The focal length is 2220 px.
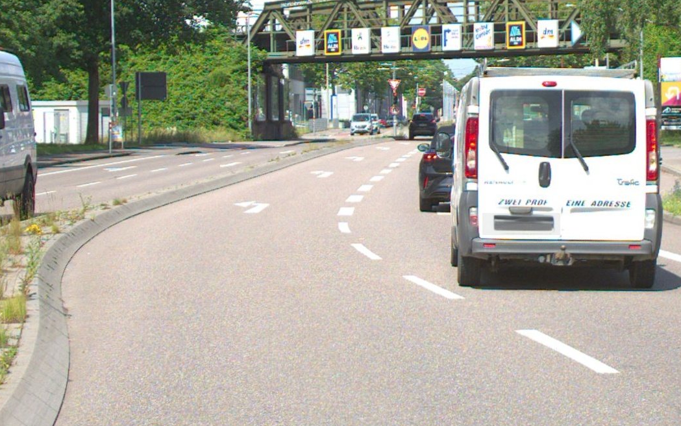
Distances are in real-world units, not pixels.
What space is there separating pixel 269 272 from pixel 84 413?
11.3 metres

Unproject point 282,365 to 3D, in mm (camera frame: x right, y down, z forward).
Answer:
(-365, 953, 14026)

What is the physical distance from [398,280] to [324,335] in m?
5.88

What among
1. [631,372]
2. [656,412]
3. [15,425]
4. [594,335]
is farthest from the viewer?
[594,335]

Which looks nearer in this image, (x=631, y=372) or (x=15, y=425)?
(x=15, y=425)

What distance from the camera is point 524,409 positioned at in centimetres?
1193

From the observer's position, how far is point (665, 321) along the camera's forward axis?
17.3 m

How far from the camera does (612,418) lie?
37.6 ft

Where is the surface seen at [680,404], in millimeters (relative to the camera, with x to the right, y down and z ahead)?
(1857, 1037, 12116)

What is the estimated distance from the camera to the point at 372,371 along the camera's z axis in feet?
44.7

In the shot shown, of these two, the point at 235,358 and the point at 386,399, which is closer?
the point at 386,399

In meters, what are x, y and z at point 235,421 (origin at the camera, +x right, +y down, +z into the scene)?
(-0.53, 1.05, 11.28)

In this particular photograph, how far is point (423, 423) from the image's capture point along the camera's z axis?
11.3 metres

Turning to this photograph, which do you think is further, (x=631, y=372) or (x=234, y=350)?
(x=234, y=350)

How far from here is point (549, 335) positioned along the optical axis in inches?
632

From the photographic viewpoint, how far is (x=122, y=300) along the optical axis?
1918 cm

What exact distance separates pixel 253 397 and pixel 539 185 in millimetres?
7559

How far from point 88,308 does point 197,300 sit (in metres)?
1.21

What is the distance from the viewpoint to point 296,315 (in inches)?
696

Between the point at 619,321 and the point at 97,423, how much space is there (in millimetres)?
6997

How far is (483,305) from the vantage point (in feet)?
61.2

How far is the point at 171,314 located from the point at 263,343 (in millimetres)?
2388

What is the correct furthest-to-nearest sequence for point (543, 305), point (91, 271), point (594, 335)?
1. point (91, 271)
2. point (543, 305)
3. point (594, 335)
